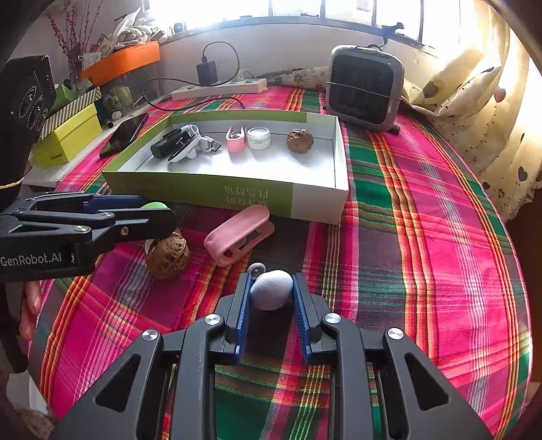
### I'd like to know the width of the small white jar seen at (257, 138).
2.7 cm

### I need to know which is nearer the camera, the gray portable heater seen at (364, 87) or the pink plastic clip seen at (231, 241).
the pink plastic clip

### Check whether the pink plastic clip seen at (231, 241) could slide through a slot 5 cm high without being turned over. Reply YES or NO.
YES

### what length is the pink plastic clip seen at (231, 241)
4.6 cm

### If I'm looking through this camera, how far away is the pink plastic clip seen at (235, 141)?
21.7 cm

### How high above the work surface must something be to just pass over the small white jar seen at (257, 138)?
2.0 cm

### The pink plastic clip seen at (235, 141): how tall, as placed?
2.0 cm

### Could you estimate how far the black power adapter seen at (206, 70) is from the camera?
40.3 cm

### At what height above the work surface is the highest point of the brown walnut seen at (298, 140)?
2.6 cm

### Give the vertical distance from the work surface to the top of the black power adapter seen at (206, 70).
9.5 cm

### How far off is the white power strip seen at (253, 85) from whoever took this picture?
40.4 cm

